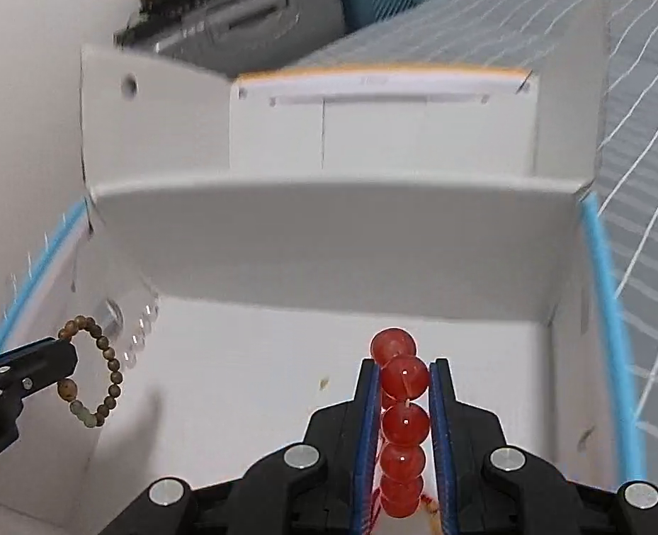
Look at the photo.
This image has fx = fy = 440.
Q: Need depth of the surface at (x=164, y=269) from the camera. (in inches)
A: Approx. 13.3 in
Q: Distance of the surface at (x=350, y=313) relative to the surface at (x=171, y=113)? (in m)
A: Approx. 0.258 m
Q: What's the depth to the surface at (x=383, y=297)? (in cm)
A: Approx. 29.5 cm
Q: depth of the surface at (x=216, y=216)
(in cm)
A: Approx. 27.6 cm
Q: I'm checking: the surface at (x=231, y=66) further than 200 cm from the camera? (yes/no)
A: No
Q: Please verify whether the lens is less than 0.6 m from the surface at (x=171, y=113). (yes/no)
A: Yes
